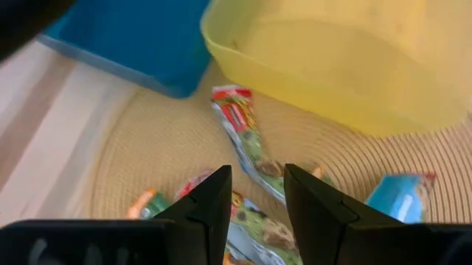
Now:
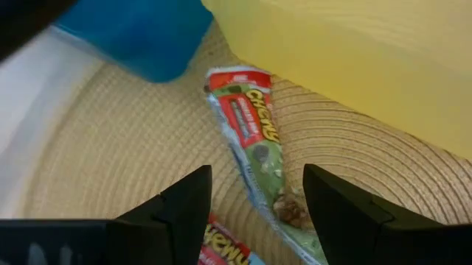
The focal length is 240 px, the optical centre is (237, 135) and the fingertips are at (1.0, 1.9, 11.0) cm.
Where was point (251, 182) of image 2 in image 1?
[241, 152]
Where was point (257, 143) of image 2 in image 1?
[245, 130]
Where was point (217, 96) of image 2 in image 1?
[219, 105]
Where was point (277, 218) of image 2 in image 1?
[258, 171]
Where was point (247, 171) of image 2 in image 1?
[239, 147]
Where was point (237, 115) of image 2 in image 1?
[232, 115]
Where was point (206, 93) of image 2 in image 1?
[212, 103]
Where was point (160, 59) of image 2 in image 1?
[184, 84]
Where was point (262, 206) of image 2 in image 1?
[248, 165]
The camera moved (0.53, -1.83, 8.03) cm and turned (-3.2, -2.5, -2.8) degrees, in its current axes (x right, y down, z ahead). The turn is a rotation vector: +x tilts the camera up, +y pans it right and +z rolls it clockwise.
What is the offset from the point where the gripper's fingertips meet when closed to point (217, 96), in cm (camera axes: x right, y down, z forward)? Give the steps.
In image 1: (219, 105)
Lens distortion: small, but there's too little parallax to triangulate reliably
Depth by eye ≈ 13.0 cm
Right of the camera = (x − centre x) × depth / focal length = (217 − 237) × 13.0 / 240 = -1.1 cm
Down from the camera = (y − centre y) × depth / focal length = (96 − 135) × 13.0 / 240 = -2.1 cm
From the fingertips = (right, down, depth) − fingertips = (-1.1, -2.1, 13.0) − (1.0, 1.9, 11.0) = (-2.1, -4.0, 2.0) cm
Is that point where the fingertips would close? no
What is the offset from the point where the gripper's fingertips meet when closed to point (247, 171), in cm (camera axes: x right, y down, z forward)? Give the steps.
In image 1: (239, 147)
Lens distortion: small
Without the rotation = (239, 147) rotated by (3.2, 2.5, 2.8) degrees = (249, 134)
Shift in y = 134 − 171 = -37 px
Pixels from centre = 134 − 135 = -1 px
Depth = (focal length × move down − pixels from centre × move ahead) / shift = (240 × (-1.83) − (-1) × 8.03) / (-37) = (-439.2 − (-8.03)) / (-37) = -431.17 / (-37) = 11.7 cm
Right of the camera = (x − centre x) × depth / focal length = (247 − 237) × 11.7 / 240 = 0.5 cm
Down from the camera = (y − centre y) × depth / focal length = (171 − 135) × 11.7 / 240 = 1.8 cm
From the fingertips = (right, down, depth) − fingertips = (0.5, 1.8, 11.7) − (1.0, 1.9, 11.0) = (-0.5, -0.1, 0.7) cm
Is that point where the fingertips would close? maybe
